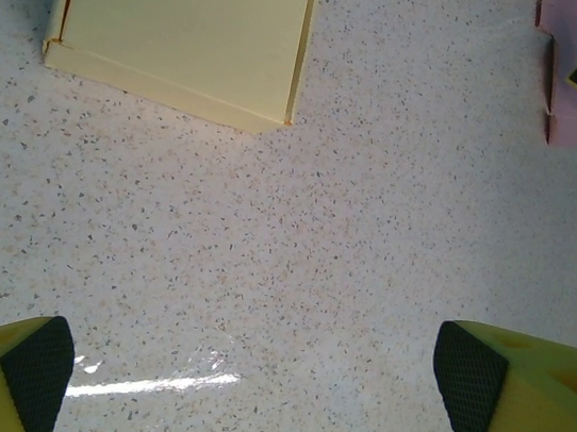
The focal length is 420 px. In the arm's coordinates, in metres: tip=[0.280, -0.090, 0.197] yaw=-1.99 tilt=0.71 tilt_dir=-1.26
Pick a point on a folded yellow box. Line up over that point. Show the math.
Folded yellow box: pixel (184, 22)
Going straight down, the gripper lands at: (87, 237)
Offset right in the picture ≈ 0.044 m
Offset up in the picture ≈ 0.124 m
Picture right, in the arm's axes = (cos(yaw), sin(yaw)) = (cos(-1.99), sin(-1.99)) = (-0.407, -0.913)
Picture up, in the arm's axes = (-sin(yaw), cos(yaw)) = (0.913, -0.407)
Move = offset right × picture right + offset up × picture up = 0.044 × (-0.407, -0.913) + 0.124 × (0.913, -0.407) = (0.095, -0.091) m
Target = tip + move = (0.280, -0.090) + (0.095, -0.091) = (0.375, -0.181) m
Length of the move = √(0.095² + (-0.091)²) = 0.132 m
Lined up to begin with (within 0.02 m)? 0.132 ≥ 0.02, so no
